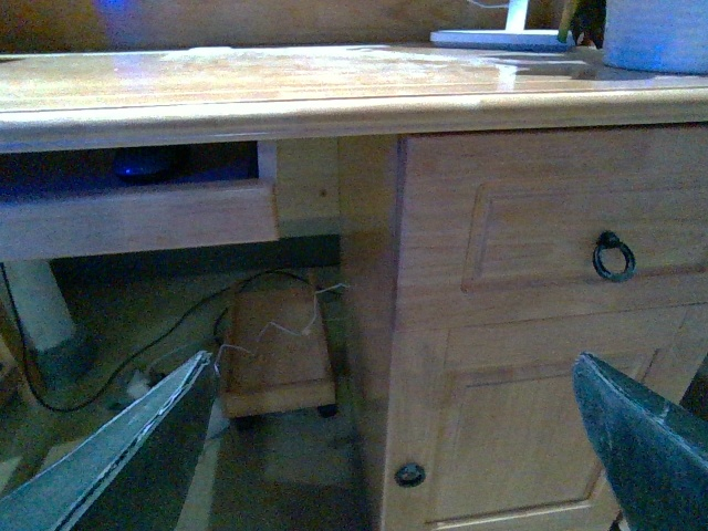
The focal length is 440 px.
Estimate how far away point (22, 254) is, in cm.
33.4
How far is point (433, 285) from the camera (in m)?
0.414
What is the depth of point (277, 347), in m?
1.199
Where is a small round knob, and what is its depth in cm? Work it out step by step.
Location: (410, 476)
Endpoints: (395, 474), (425, 474)
Span in pixels = 425 - 395 = 30 px
Physical span ≈ 4.0 cm
Depth = focal length · physical span / span in pixels = 440 · 4.0 / 30 = 58.7 cm
